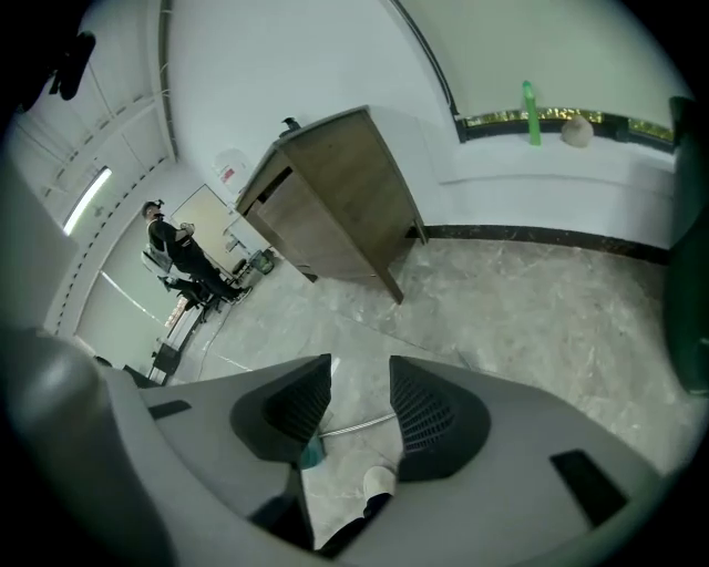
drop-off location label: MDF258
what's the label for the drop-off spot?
the drop-off label is MDF258.
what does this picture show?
it's a fisheye view past a gripper's two jaws into a white-walled room with a wooden cabinet and a person standing in the background.
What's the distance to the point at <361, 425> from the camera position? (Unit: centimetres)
50.0 centimeters
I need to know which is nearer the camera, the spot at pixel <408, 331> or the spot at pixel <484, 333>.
the spot at pixel <484, 333>
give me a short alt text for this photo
wide-angle gripper view of a room with a wooden cabinet, a window ledge and a person in dark clothes.
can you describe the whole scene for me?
a grey gripper with black textured fingertips fills the bottom of a round, tilted fisheye view. beyond it there's a shiny grey floor, a brown wooden cabinet against a white wall, and a ledge on the right holding a green object and a round beige one. on the left, a person in dark clothes stands near some office chairs under a bright ceiling light.
